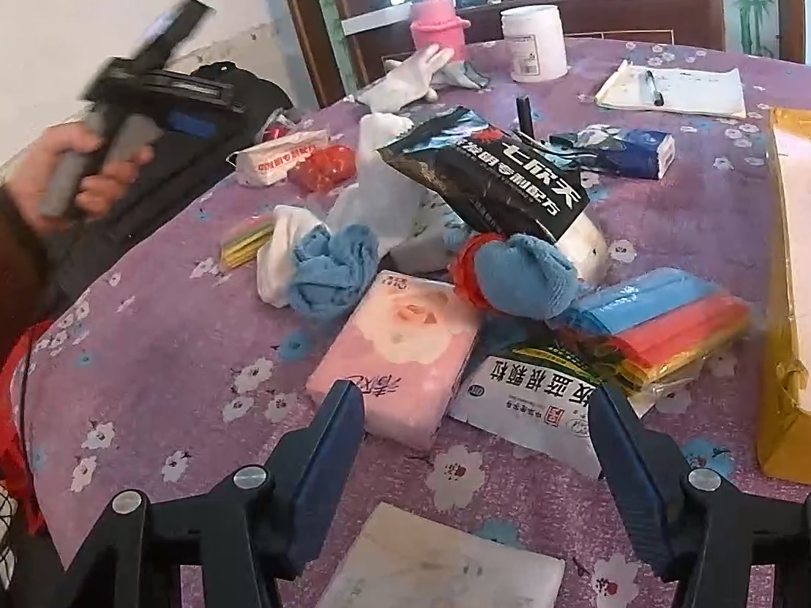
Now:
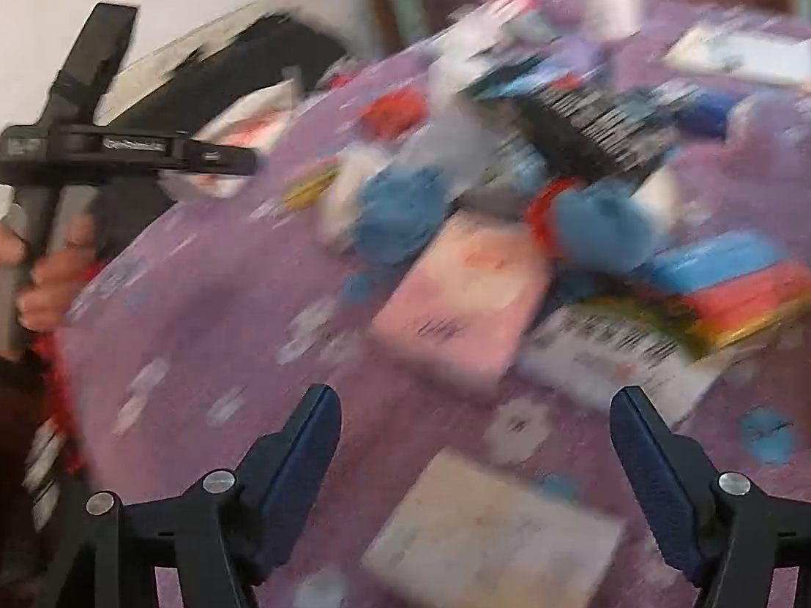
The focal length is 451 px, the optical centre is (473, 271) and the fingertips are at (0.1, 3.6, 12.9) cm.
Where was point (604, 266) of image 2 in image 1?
[530, 314]
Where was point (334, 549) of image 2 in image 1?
[292, 597]
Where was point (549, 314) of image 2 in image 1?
[479, 363]
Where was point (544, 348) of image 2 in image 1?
[476, 397]
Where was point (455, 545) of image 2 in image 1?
[404, 591]
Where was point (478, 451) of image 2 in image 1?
[417, 500]
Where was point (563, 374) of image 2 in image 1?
[497, 421]
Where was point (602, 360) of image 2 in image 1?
[534, 404]
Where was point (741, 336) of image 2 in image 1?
[671, 370]
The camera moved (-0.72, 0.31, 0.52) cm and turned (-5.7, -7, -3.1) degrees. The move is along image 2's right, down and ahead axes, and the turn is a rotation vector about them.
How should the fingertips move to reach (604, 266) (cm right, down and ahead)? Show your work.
Match in image 1: (530, 314)
Lens distortion: too large to triangulate
Estimated depth: about 15.1 cm
Right of the camera = (x - centre x) * depth / focal length = (604 - 473) * 15.1 / 451 = 4.4 cm
Down from the camera = (y - centre y) * depth / focal length = (266 - 271) * 15.1 / 451 = -0.2 cm
From the fingertips = (right, down, depth) - fingertips = (4.4, -0.2, 15.1) - (0.1, 3.6, 12.9) = (4.3, -3.8, 2.2) cm
Between the fingers? no
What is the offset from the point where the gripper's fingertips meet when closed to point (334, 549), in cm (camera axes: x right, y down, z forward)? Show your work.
Match in image 1: (292, 597)
Lens distortion: too large to triangulate
Estimated depth: about 13.5 cm
Right of the camera: about -5.0 cm
Down from the camera: about 10.1 cm
From the fingertips = (right, down, depth) - fingertips = (-5.0, 10.1, 13.5) - (0.1, 3.6, 12.9) = (-5.1, 6.5, 0.6) cm
Between the fingers? no
